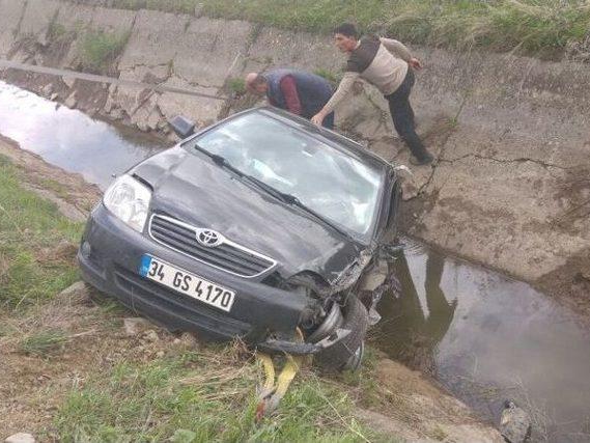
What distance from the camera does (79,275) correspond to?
159 inches

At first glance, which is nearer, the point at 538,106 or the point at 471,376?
the point at 471,376

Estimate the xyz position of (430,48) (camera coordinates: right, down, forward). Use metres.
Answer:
(1.66, -2.11, 7.87)

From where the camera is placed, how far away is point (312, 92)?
21.4 feet

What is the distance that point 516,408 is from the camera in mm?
4142

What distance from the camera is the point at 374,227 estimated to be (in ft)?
13.8

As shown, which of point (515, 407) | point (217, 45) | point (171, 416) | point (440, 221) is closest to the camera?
point (171, 416)

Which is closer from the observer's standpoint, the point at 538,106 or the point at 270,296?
the point at 270,296

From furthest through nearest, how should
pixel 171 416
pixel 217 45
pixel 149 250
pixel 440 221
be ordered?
pixel 217 45, pixel 440 221, pixel 149 250, pixel 171 416

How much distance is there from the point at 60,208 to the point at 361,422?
4177mm

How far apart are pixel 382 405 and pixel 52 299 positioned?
199cm

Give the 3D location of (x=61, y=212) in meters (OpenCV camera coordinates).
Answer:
(-2.19, -0.09, 6.11)

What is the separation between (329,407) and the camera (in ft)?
10.3

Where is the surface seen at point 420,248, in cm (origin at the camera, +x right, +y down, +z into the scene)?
(124, 27, 638)

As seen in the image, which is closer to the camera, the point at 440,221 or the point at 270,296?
the point at 270,296

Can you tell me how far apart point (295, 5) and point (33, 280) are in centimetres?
721

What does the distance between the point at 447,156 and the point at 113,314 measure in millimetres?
4449

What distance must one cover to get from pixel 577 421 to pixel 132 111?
8.37 meters

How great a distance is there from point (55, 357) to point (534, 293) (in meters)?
3.89

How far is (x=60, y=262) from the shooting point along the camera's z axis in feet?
14.1

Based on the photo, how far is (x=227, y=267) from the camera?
3.29 metres

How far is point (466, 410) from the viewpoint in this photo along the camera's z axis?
416cm

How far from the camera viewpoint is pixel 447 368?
4687 millimetres
